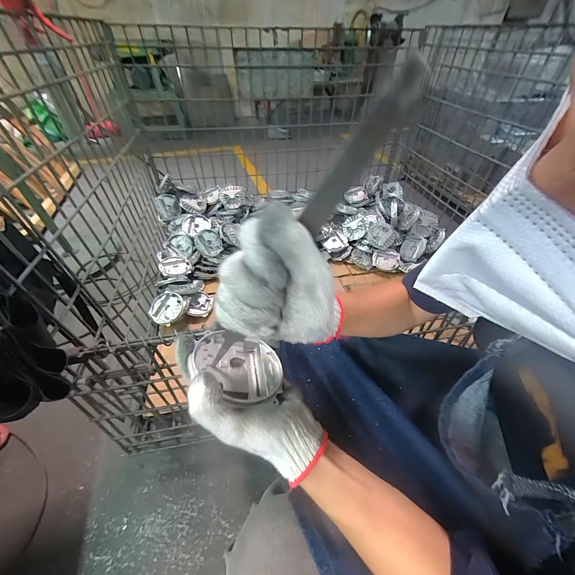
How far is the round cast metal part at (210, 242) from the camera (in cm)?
104.0
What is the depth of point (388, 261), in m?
1.060
